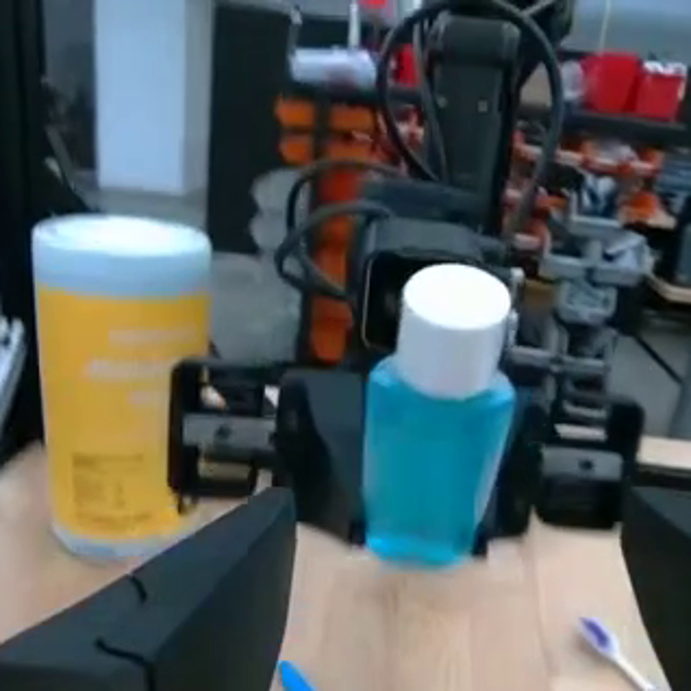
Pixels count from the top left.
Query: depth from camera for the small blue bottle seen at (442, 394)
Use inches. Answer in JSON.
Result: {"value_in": 6.1}
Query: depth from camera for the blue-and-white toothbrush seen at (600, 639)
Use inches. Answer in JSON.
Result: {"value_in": 17.6}
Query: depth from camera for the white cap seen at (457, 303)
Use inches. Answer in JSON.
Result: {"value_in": 5.8}
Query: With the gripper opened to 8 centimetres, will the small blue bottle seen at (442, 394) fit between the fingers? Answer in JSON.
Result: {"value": true}
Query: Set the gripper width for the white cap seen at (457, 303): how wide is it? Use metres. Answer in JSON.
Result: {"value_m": 0.022}
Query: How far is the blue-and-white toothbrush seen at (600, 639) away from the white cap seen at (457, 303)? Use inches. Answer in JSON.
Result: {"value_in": 14.5}
